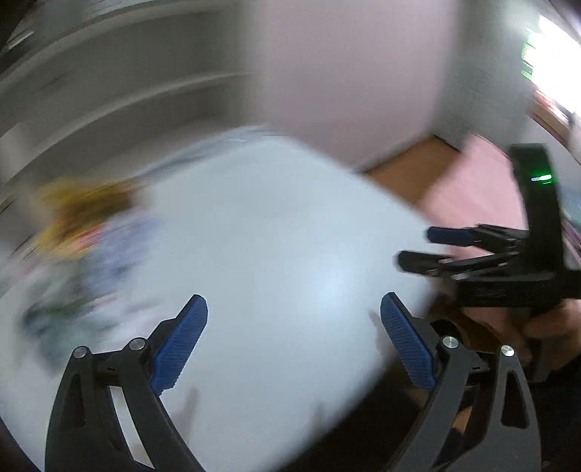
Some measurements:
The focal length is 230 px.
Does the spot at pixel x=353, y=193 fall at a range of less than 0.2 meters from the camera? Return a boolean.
False
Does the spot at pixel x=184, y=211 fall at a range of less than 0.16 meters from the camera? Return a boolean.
False
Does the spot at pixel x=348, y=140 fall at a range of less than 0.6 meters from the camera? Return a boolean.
False
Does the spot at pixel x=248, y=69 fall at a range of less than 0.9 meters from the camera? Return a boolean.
True
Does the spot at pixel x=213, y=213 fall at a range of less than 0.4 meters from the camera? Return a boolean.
True
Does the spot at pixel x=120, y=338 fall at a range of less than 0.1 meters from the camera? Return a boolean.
False
